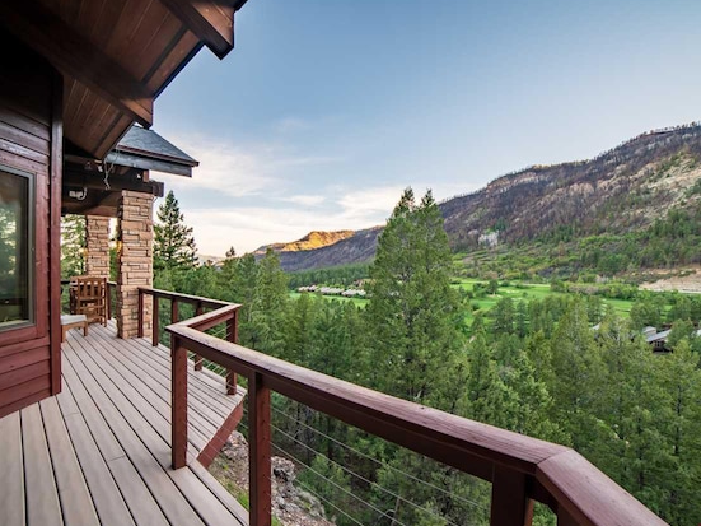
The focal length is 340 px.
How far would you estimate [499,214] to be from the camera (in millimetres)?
76886

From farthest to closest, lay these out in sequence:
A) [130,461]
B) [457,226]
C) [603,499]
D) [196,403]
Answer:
[457,226] → [196,403] → [130,461] → [603,499]

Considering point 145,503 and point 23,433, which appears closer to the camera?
point 145,503

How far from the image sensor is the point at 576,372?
2050cm

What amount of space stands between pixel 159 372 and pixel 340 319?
66.7ft

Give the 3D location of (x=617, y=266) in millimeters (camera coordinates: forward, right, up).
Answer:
(55767, 44961, -710)

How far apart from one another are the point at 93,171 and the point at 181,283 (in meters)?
19.1

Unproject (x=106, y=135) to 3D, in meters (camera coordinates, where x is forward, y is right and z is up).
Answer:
(4.24, -2.89, 1.51)

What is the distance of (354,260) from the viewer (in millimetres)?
75224

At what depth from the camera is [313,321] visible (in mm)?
24433

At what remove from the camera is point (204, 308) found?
560 centimetres

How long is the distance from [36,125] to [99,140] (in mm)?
1735

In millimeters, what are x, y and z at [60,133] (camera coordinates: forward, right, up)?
(3107, -2502, 1120)

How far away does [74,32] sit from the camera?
8.78 ft

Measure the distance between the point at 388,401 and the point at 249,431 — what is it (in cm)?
93

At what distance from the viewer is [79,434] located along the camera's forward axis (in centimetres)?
297

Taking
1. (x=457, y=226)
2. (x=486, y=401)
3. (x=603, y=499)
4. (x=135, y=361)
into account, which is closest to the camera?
(x=603, y=499)

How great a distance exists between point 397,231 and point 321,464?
1096 centimetres

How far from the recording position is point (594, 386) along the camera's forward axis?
64.4 feet

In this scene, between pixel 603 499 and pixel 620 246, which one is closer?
pixel 603 499

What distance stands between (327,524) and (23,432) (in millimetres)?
8305

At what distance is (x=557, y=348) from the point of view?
881 inches

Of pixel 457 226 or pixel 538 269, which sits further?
pixel 457 226
